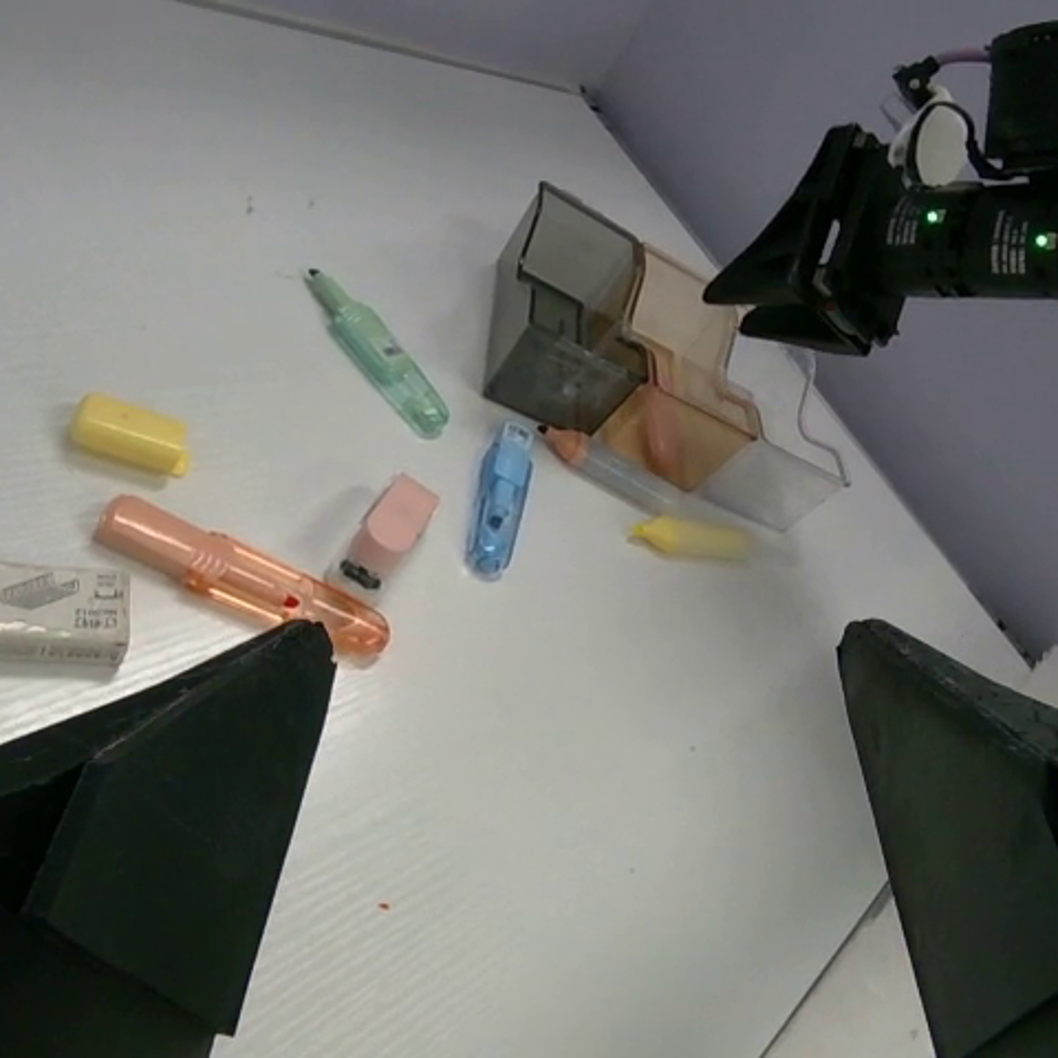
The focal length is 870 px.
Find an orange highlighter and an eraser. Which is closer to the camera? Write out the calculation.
Orange highlighter: pixel (210, 563), depth ≈ 33.3 cm
Eraser: pixel (16, 611), depth ≈ 28.0 cm
Compare the depths: 28.0 < 33.3
Answer: eraser
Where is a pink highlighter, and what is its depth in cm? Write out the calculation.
Position in the image: (393, 527)
Edges: (362, 520), (406, 553)
Span in pixels = sqrt((406 - 362)^2 + (553 - 520)^2) = 55 px
Real span ≈ 2.3 cm
Distance = focal length * real span / span in pixels = 870 * 2.3 / 55 = 36.4 cm
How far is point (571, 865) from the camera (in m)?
0.367
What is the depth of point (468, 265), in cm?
57.5
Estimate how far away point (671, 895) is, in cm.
38.8
